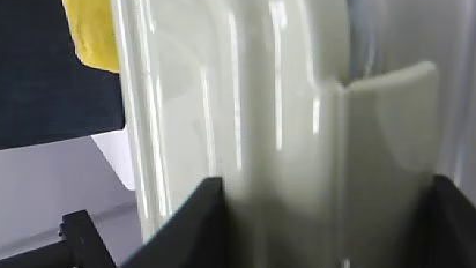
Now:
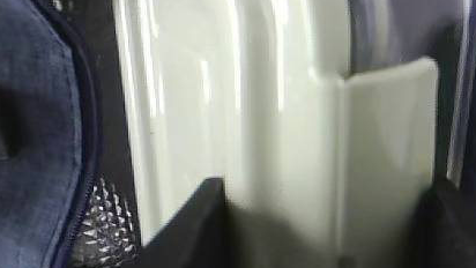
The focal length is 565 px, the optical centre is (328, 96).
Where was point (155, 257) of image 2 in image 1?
on the gripper
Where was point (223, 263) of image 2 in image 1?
on the gripper
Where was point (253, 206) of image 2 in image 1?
moved
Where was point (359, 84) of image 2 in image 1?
moved
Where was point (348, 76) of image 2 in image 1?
moved
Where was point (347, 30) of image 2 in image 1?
moved
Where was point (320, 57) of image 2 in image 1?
moved
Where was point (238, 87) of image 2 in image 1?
moved
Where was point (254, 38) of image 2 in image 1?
moved
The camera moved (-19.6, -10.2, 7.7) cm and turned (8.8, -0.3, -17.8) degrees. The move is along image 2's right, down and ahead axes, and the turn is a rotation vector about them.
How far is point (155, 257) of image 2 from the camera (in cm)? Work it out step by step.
Same point in image 1: it moves with the camera, so can't triangulate
Estimated depth ≈ 8.7 cm
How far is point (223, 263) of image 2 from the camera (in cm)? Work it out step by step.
Same point in image 1: it moves with the camera, so can't triangulate
Estimated depth ≈ 10.2 cm
